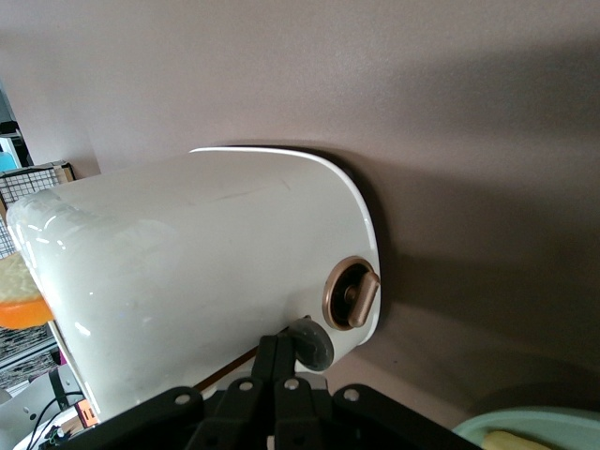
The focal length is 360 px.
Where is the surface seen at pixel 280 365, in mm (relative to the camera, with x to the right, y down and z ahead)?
(-8, 49, 126)

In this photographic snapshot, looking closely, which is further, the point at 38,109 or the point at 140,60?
the point at 38,109

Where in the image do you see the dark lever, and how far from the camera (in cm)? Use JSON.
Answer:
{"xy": [310, 343], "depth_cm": 15.7}

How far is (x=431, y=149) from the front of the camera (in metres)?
0.177

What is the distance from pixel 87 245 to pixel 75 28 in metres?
0.533

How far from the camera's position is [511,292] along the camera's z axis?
171 mm

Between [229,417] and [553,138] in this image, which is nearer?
[229,417]

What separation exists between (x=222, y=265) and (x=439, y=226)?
112 mm

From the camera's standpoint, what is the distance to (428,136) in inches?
6.93

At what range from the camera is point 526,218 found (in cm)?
15.5

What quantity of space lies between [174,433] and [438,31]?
180 millimetres

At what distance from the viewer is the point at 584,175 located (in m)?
0.136

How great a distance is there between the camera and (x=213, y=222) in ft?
0.514

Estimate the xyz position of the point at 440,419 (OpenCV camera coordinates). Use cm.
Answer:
(8.8, 12.5, 23.1)

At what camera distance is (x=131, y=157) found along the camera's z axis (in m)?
0.511

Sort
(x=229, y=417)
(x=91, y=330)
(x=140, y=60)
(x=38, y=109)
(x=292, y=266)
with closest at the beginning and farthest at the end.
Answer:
(x=229, y=417), (x=91, y=330), (x=292, y=266), (x=140, y=60), (x=38, y=109)

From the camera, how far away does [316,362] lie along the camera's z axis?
0.158 meters

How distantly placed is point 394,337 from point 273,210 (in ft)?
0.421
